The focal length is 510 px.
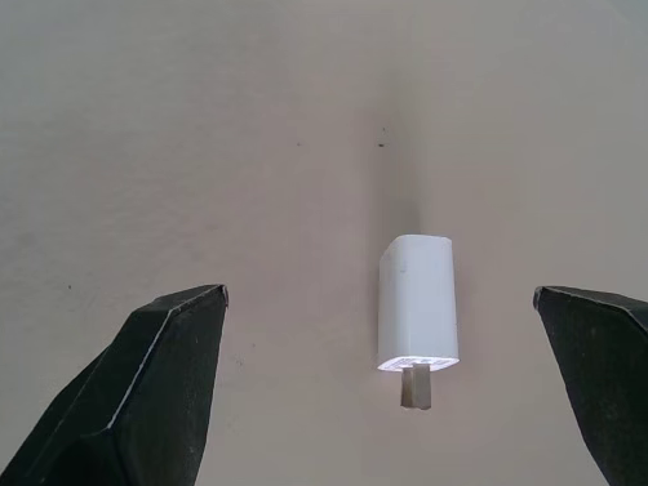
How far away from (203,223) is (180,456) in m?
0.153

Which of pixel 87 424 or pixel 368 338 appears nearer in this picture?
pixel 87 424

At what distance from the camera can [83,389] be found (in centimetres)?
6.4

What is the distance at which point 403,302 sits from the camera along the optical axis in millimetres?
186

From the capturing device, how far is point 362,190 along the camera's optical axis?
23.4 cm

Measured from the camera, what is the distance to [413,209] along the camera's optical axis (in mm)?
233

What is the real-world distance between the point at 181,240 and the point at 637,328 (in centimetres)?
17.9

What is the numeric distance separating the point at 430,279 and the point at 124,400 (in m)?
0.141

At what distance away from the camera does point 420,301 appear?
18.4 cm

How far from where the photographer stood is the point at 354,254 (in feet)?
0.729

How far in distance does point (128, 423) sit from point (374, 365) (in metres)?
0.151

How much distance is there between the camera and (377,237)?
0.226 m

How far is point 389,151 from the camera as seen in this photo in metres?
0.244

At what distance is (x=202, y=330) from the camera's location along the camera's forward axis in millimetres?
89

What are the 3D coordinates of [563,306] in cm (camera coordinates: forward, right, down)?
(9.2, 4.4, 1.2)

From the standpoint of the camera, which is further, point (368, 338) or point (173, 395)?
point (368, 338)

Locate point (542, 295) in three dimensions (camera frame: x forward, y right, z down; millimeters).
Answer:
(100, 44, 11)

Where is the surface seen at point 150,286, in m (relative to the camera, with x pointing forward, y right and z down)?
(0.208, -0.070, 0.018)
